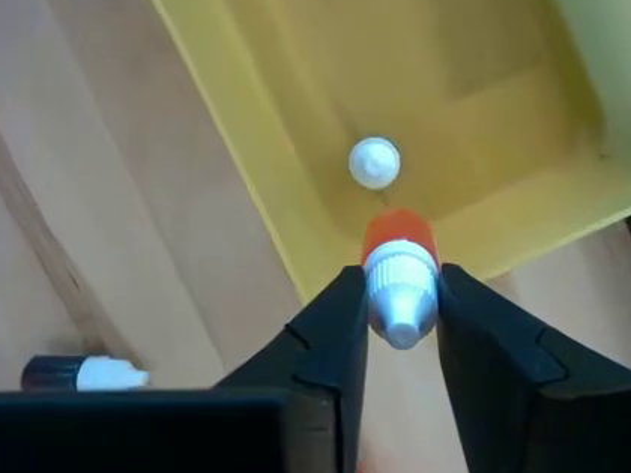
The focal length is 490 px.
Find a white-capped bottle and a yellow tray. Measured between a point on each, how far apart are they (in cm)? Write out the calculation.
White-capped bottle: pixel (373, 164), depth ≈ 19.0 cm
Yellow tray: pixel (517, 107), depth ≈ 20.1 cm
Difference across the image ≈ 6.5 cm
Depth difference = 20.1 − 19.0 = 1.1 cm
Total distance = √(difference across the image² + depth difference²) = √(6.5² + 1.1²) = 6.6 cm
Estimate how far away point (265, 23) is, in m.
0.199
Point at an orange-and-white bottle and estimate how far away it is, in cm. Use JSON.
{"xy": [398, 275], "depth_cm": 9.6}
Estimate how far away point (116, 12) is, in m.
0.200
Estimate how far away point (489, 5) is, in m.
0.196
